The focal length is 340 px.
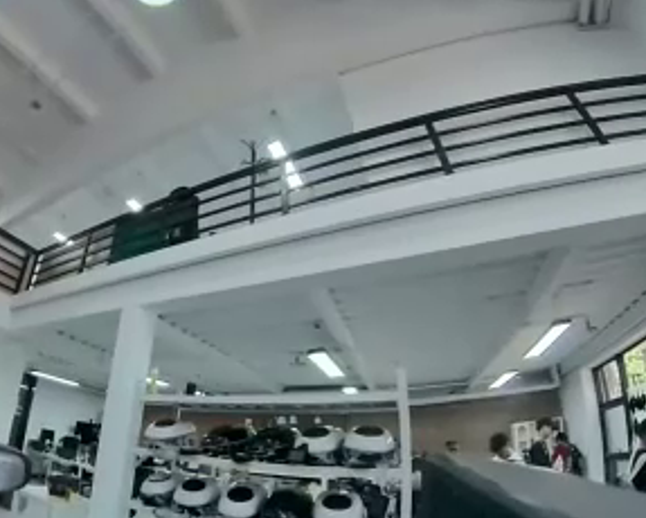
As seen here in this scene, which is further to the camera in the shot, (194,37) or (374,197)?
(194,37)

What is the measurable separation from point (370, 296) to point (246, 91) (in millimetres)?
2818

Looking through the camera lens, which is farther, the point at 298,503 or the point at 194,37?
the point at 194,37

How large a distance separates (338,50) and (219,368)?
4918 millimetres

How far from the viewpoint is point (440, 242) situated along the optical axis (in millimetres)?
2291

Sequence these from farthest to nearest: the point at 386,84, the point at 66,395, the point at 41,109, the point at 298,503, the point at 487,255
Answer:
the point at 66,395, the point at 41,109, the point at 386,84, the point at 487,255, the point at 298,503

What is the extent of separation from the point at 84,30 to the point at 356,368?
6.604m

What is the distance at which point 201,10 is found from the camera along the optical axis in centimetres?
417.2

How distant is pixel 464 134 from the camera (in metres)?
2.899

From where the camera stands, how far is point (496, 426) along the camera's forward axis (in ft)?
21.001

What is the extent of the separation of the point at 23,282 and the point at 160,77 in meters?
3.948

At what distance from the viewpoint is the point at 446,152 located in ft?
9.355

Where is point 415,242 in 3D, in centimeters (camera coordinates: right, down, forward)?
(59.7, -11.1, 232.9)

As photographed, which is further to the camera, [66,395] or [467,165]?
[66,395]

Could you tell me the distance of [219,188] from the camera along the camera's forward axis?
3.450 metres

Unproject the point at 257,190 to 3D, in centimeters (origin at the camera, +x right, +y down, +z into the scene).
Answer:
(-59.7, -66.5, 324.5)

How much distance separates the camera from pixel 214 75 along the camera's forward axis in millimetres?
4349

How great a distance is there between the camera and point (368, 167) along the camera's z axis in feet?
9.696

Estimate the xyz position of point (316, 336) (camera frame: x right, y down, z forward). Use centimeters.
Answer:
(-5.9, 95.5, 426.6)

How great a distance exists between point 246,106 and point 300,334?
2.867 metres

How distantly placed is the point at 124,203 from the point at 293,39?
4549 millimetres

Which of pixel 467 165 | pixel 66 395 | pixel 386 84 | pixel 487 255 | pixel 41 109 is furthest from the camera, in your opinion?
pixel 66 395

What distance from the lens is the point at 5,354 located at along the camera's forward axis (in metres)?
3.667
